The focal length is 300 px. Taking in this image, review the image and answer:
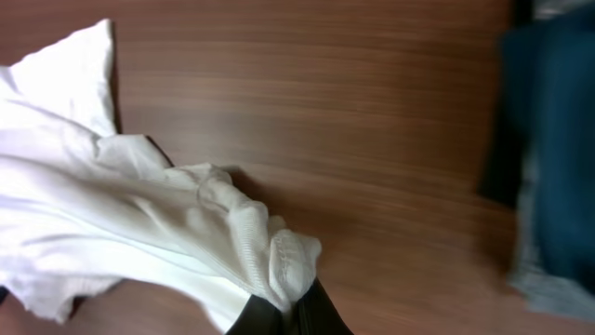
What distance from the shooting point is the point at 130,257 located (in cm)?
36.1

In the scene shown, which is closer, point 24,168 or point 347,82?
point 347,82

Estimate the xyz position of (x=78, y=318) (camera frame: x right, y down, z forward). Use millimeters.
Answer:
(-275, 194, 380)

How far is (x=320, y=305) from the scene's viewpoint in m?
0.07

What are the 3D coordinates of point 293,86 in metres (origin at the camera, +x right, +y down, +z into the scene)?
(-0.001, -0.085, 0.317)

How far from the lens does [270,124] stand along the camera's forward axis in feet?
1.05

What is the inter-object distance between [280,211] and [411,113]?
0.523 feet

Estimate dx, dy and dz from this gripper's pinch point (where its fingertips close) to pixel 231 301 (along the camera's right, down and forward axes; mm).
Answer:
(-67, 109, 226)

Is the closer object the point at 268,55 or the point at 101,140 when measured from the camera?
the point at 268,55

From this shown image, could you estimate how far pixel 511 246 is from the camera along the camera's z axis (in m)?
0.25

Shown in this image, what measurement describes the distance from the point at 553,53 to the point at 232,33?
0.29 meters

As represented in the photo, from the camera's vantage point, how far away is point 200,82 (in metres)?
0.35

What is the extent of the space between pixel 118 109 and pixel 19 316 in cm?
31.8

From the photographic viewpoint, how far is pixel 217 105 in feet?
1.12

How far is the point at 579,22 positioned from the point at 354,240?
21.5 cm

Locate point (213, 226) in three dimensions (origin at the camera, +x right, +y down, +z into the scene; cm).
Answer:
(-8.8, 6.5, 32.8)

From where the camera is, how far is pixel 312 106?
12.16 inches

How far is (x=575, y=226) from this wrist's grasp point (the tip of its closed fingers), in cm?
16.3

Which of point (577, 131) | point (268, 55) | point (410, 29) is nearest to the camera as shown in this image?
point (577, 131)

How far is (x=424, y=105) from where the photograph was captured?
27.7 centimetres

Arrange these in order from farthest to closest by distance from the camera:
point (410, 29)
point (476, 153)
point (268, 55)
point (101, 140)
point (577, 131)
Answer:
point (101, 140)
point (268, 55)
point (410, 29)
point (476, 153)
point (577, 131)

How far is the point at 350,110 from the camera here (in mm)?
297

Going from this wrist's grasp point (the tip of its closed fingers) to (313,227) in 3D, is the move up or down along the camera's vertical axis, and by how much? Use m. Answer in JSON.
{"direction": "down", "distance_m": 0.025}

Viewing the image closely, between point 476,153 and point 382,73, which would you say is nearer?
point 476,153

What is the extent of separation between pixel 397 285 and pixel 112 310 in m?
0.34

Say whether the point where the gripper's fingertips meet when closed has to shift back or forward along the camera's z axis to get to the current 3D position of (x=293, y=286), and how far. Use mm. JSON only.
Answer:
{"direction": "back", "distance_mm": 20}

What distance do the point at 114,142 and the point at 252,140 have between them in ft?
0.62
